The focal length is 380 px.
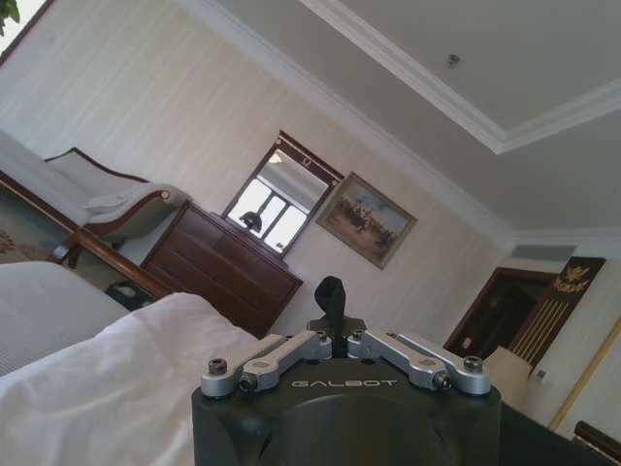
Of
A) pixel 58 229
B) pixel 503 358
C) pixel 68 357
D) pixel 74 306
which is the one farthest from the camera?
pixel 58 229

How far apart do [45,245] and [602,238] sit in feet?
13.103

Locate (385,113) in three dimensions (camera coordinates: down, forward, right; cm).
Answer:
(-107.7, 328.7, 62.9)

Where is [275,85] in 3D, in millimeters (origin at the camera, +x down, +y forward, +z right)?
(-1418, 3552, -349)

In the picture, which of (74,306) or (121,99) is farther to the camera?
(121,99)

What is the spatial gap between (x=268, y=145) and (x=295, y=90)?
22.60 inches

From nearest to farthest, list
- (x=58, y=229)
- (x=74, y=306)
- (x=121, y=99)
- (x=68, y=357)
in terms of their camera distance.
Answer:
1. (x=68, y=357)
2. (x=74, y=306)
3. (x=58, y=229)
4. (x=121, y=99)

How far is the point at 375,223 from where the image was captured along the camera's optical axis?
3657 millimetres

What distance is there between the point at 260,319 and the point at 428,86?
215.9 cm

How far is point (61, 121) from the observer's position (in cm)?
333.3

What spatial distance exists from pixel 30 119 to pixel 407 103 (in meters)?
3.202

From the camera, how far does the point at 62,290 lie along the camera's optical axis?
51.47 inches

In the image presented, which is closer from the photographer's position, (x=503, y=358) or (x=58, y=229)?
(x=503, y=358)

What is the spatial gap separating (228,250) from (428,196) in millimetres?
1982

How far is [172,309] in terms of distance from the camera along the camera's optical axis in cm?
126.1

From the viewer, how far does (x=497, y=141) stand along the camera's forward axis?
9.024 feet

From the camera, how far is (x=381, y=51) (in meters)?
2.627

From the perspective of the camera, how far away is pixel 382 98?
3113mm

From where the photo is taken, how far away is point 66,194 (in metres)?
2.765

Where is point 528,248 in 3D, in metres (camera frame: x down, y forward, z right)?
(0.090, 3.539, 2.004)

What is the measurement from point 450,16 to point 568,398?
229.6 cm

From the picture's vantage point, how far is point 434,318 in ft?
12.254
